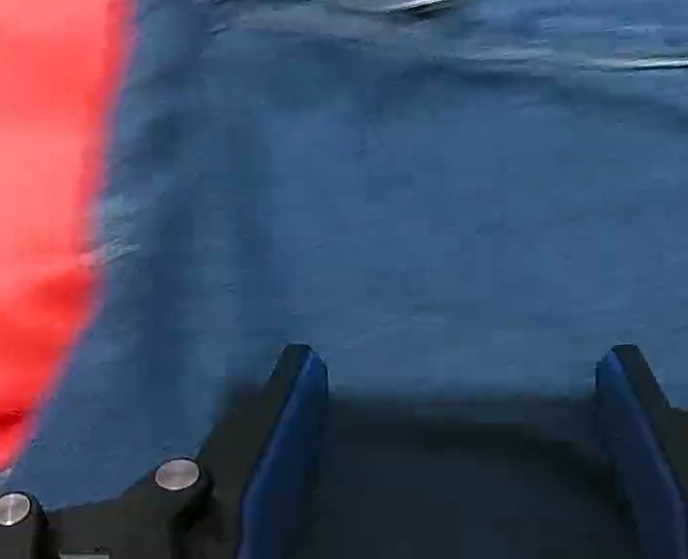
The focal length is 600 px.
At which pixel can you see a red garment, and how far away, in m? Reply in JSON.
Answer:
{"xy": [68, 9], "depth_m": 0.190}

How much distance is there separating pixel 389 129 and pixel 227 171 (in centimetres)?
3.8

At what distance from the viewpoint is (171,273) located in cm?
12.8

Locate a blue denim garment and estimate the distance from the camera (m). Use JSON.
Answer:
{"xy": [608, 164], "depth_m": 0.117}

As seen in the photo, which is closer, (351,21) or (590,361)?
(590,361)

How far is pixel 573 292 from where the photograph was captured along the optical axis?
114 mm

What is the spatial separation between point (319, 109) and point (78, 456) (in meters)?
0.095

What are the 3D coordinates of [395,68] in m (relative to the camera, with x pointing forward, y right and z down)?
(0.130, 0.011, -0.048)

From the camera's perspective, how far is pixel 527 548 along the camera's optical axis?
0.104 m

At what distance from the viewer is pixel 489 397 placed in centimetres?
11.3

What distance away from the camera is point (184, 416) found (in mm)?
120

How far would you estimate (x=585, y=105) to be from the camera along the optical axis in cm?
12.0

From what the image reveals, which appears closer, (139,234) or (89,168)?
(139,234)

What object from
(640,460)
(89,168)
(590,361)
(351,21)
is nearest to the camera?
(640,460)

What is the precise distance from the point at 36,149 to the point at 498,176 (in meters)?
0.133

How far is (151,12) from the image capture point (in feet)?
0.456

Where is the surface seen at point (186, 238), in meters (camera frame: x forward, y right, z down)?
(0.130, -0.035, -0.008)

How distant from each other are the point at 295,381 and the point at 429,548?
0.042m

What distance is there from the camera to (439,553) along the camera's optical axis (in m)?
0.107
